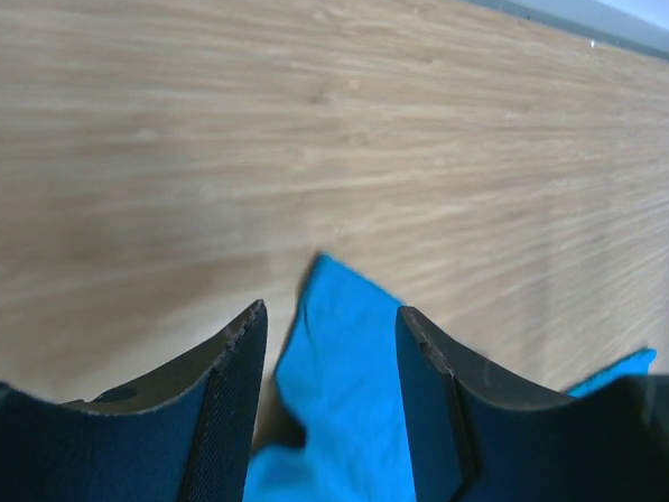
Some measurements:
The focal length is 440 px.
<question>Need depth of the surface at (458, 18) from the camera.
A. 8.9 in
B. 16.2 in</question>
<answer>A</answer>
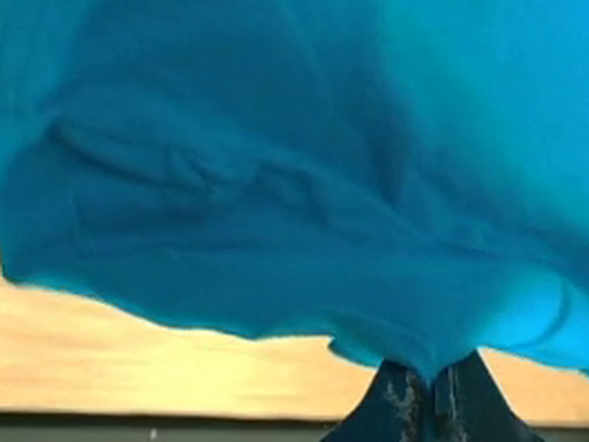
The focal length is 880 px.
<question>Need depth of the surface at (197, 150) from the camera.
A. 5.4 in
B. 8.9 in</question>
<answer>B</answer>
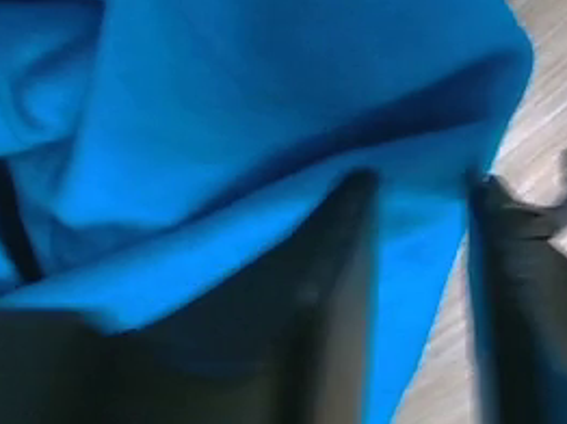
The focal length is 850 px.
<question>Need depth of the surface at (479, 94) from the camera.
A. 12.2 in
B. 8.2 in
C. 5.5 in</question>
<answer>C</answer>
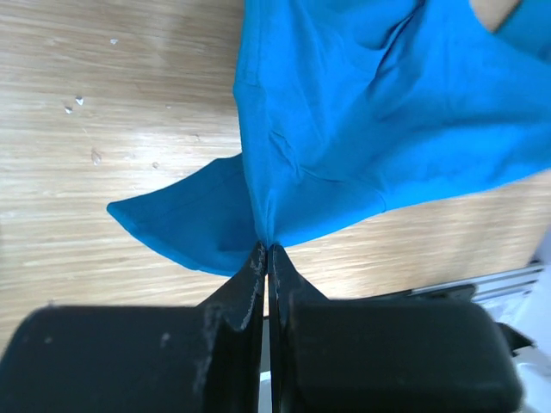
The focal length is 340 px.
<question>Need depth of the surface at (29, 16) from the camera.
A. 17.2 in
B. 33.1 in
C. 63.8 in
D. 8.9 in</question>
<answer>D</answer>
